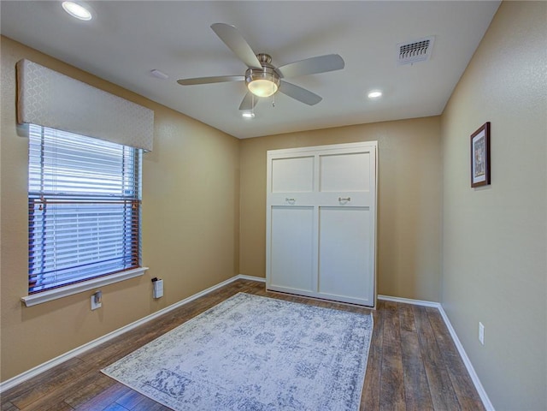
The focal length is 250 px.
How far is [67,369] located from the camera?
197cm

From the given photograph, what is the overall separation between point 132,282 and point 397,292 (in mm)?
3254

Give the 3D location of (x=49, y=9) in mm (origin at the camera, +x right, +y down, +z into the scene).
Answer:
(-1345, -1171, 1524)

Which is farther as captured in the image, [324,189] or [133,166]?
[324,189]

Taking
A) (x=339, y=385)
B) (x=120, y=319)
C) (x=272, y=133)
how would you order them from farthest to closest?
(x=272, y=133) > (x=120, y=319) > (x=339, y=385)

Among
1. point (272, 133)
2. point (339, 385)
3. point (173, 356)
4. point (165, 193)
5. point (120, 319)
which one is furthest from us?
point (272, 133)

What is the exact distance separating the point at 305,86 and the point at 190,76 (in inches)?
42.9

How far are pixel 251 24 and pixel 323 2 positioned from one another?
47cm

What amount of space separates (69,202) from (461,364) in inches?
137

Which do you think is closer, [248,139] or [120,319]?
[120,319]

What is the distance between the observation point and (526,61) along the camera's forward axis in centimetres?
122

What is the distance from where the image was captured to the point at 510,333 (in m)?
1.34

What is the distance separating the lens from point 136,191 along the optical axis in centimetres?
273

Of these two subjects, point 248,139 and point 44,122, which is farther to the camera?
point 248,139

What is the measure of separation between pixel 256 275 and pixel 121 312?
2.22 m

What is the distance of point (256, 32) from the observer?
5.64 feet

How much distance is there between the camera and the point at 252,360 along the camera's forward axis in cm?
209

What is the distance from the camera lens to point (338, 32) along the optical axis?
1716mm

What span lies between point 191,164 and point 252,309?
2.03 metres

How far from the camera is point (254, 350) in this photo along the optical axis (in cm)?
224

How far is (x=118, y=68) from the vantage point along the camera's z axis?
7.20ft

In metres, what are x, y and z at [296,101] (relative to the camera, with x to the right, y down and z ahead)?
(0.25, -1.15, 2.82)

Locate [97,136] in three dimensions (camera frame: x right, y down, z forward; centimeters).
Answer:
(-155, -61, 224)
